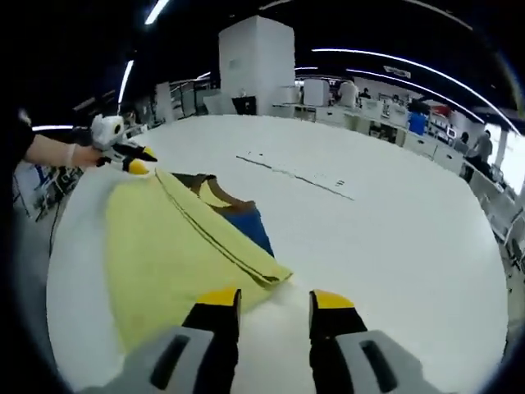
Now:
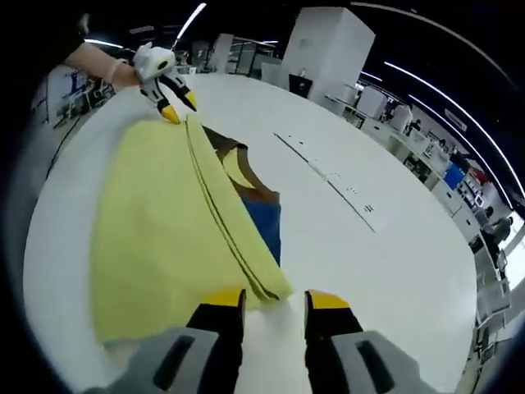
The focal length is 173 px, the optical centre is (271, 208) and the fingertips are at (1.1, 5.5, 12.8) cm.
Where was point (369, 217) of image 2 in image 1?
[344, 190]
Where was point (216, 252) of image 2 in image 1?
[216, 264]
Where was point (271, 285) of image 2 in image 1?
[270, 272]
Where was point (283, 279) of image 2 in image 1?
[279, 265]
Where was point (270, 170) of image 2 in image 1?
[241, 186]
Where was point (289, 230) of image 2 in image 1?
[272, 227]
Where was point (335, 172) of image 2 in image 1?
[299, 166]
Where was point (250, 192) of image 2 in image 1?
[229, 209]
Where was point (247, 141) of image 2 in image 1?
[213, 172]
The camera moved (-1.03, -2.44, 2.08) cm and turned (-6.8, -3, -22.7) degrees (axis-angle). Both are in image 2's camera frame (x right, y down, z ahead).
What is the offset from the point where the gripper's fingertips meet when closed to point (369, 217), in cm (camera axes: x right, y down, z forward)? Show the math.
Match in image 1: (344, 190)
Lens distortion: large, but it has little effect on this depth
With the camera's turn undone = (344, 190) rotated by (6.8, 3, 22.7) degrees = (361, 201)
Disparity in y = 201 - 217 = -16 px
Pixels from centre = 201 - 208 = -7 px
Depth = (focal length * move down - pixels from centre * move ahead) / disparity = (173 * (-2.44) - (-7) * 2.08) / (-16) = (-422.12 - (-14.56)) / (-16) = -407.56 / (-16) = 25.5 cm
Right of the camera ~ 16.3 cm
Down from the camera ~ 1.5 cm
Offset = (right, down, depth) - fingertips = (16.3, 1.5, 25.5) - (1.1, 5.5, 12.8) = (15.2, -4.0, 12.7) cm
Between the fingers? no
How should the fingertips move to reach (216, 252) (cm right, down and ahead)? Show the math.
Match in image 1: (216, 264)
Lens distortion: small
With the camera's turn undone = (216, 264) rotated by (6.8, 3, 22.7) degrees = (214, 219)
Disparity in y = 219 - 252 = -33 px
Pixels from centre = 219 - 208 = 11 px
Depth = (focal length * move down - pixels from centre * move ahead) / disparity = (173 * (-2.44) - 11 * 2.08) / (-33) = (-422.12 - 22.88) / (-33) = -445 / (-33) = 13.5 cm
Right of the camera ~ -4.5 cm
Down from the camera ~ 3.6 cm
Offset = (right, down, depth) - fingertips = (-4.5, 3.6, 13.5) - (1.1, 5.5, 12.8) = (-5.6, -1.9, 0.7) cm
Between the fingers? no
